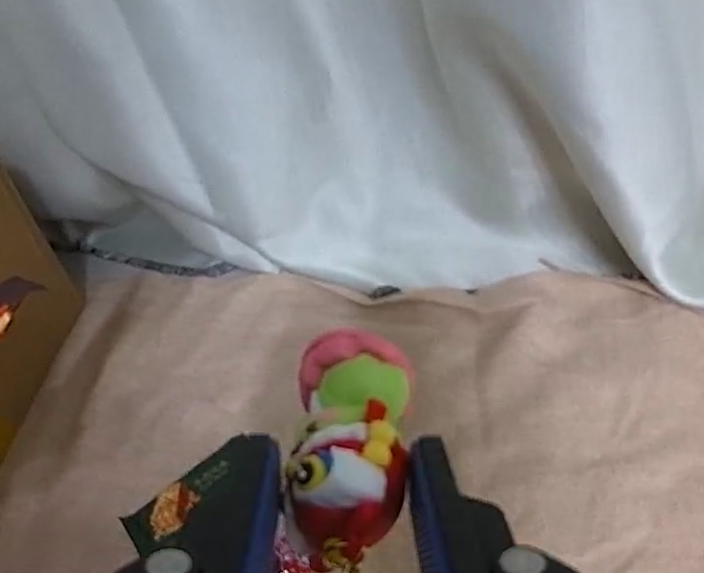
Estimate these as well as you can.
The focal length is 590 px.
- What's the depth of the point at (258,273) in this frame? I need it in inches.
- 17.8 inches.
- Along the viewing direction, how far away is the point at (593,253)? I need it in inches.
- 15.7 inches.
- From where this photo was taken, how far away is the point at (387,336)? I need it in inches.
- 15.3 inches.
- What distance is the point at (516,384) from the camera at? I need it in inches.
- 13.5 inches.
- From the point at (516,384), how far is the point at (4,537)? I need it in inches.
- 13.9 inches.
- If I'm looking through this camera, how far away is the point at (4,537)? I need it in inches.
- 12.8 inches.
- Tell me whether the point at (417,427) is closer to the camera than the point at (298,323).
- Yes.
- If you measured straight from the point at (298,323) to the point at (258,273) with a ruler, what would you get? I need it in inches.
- 2.6 inches.
